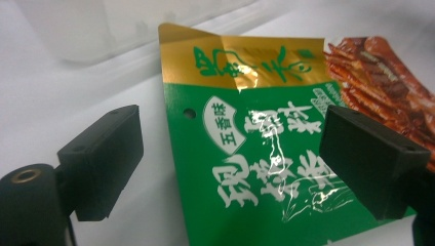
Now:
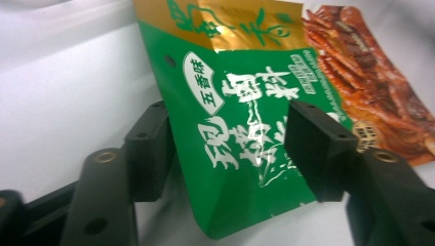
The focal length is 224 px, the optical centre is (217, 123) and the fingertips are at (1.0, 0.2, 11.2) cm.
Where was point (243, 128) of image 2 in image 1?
[266, 163]
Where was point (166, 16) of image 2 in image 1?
[191, 66]
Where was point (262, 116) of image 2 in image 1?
[284, 150]
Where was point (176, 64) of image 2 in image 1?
[196, 113]
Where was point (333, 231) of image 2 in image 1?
out of view
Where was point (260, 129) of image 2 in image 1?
[282, 163]
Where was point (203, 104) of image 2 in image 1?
[222, 145]
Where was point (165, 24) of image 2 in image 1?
[189, 75]
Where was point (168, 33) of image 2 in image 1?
[191, 84]
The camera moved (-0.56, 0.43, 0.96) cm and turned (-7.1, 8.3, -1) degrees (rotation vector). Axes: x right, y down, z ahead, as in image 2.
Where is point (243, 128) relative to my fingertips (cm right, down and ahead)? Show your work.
Same point in image 1: (266, 163)
Lens distortion: small
Corrected for the turn = (266, 163) rotated by (7.1, -8.3, 1) degrees = (232, 135)
Disparity in x = 232 - 243 = -11 px
Pixels from centre = 232 - 217 = 15 px
Depth = (focal length · move right - pixels from centre · move ahead) / disparity = (224 · (-0.56) - 15 · 0.96) / (-11) = (-125.44 - 14.4) / (-11) = -139.84 / (-11) = 12.7 cm
Right of the camera = (x - centre x) · depth / focal length = (243 - 217) · 12.7 / 224 = 1.5 cm
Down from the camera = (y - centre y) · depth / focal length = (128 - 123) · 12.7 / 224 = 0.3 cm
From the fingertips = (right, down, depth) - fingertips = (1.5, 0.3, 12.7) - (1.0, 0.2, 11.2) = (0.5, 0.1, 1.5) cm
Would the fingertips close on that exact spot? maybe
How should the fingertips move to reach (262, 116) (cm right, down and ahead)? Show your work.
Same point in image 1: (284, 150)
Lens distortion: small
Corrected for the turn = (284, 150) rotated by (7.1, -8.3, 1) degrees = (249, 123)
Disparity in x = 249 - 262 = -13 px
Pixels from centre = 249 - 217 = 32 px
Depth = (focal length · move right - pixels from centre · move ahead) / disparity = (224 · (-0.56) - 32 · 0.96) / (-13) = (-125.44 - 30.72) / (-13) = -156.16 / (-13) = 12.0 cm
Right of the camera = (x - centre x) · depth / focal length = (262 - 217) · 12.0 / 224 = 2.4 cm
Down from the camera = (y - centre y) · depth / focal length = (116 - 123) · 12.0 / 224 = -0.4 cm
From the fingertips = (right, down, depth) - fingertips = (2.4, -0.4, 12.0) - (1.0, 0.2, 11.2) = (1.4, -0.6, 0.8) cm
Would the fingertips close on that exact spot? maybe
